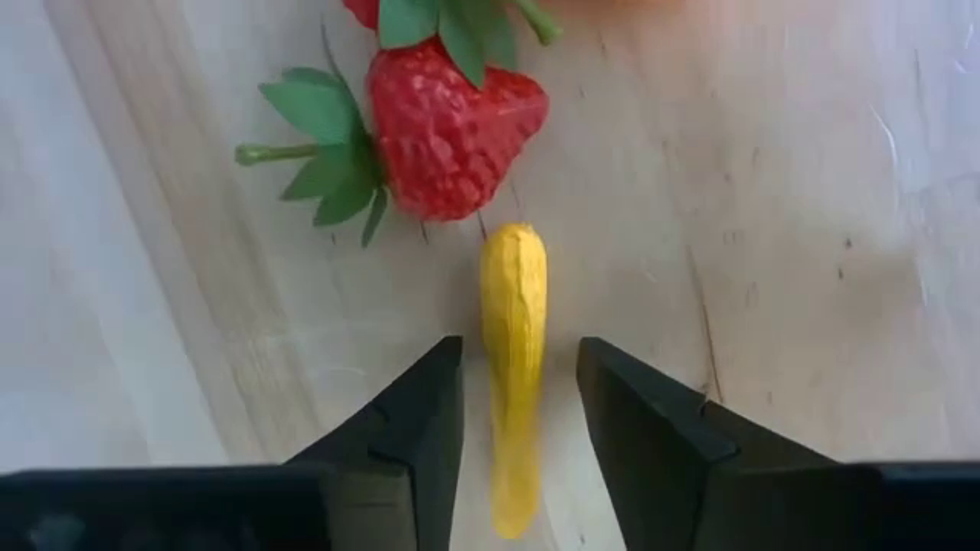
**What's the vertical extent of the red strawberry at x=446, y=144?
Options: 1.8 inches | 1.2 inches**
1.2 inches

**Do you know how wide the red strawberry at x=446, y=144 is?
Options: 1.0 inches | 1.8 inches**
1.0 inches

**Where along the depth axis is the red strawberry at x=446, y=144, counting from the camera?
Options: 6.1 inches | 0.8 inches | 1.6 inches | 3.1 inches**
3.1 inches

